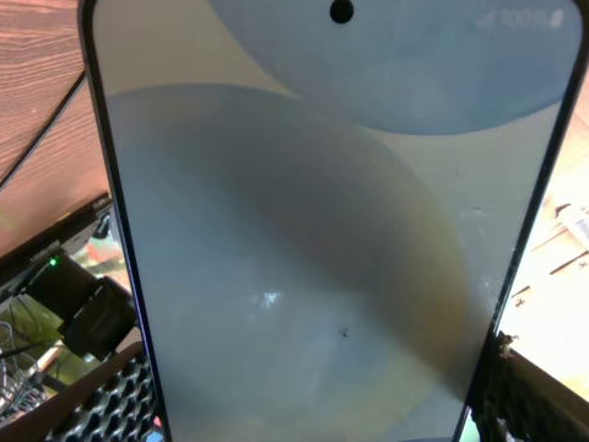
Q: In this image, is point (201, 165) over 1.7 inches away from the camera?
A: yes
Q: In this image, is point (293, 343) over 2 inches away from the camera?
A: yes
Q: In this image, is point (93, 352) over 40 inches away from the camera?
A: no
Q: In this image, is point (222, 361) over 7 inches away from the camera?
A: no
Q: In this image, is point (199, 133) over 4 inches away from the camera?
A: no
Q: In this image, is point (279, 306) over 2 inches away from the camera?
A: yes
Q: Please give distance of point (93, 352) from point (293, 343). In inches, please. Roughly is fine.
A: 17 inches
